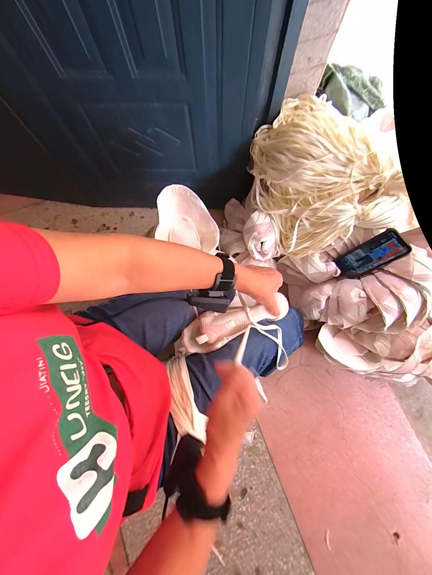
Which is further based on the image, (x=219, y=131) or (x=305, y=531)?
(x=305, y=531)

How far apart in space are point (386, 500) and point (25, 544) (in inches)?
42.29

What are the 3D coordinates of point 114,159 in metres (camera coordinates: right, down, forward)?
(-0.328, -0.412, 0.739)

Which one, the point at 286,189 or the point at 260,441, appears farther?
the point at 260,441

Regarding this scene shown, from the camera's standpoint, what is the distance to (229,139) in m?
0.696

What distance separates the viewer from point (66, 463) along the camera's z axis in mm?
180

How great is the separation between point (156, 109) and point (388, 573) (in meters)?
1.524

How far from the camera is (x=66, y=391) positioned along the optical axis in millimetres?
200

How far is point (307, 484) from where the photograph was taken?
30.27 inches

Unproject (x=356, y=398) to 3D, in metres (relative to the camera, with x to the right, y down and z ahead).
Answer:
(0.509, 0.404, 0.832)

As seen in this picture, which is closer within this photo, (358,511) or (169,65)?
(169,65)

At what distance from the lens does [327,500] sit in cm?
75.8

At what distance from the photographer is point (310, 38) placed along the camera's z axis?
54.5cm

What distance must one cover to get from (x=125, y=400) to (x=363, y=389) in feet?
2.862

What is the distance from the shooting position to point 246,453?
31.10 inches

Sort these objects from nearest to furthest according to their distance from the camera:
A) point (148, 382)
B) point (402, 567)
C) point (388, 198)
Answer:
point (148, 382)
point (388, 198)
point (402, 567)

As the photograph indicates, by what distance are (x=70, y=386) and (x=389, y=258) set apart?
2.373 ft

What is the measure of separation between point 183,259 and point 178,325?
0.725 feet

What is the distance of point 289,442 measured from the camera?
80.0 cm

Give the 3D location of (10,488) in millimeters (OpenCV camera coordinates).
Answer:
(-131, 128, 146)

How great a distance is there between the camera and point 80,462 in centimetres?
19.1

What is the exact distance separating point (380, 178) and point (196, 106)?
488 millimetres

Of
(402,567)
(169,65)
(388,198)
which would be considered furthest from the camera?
(402,567)
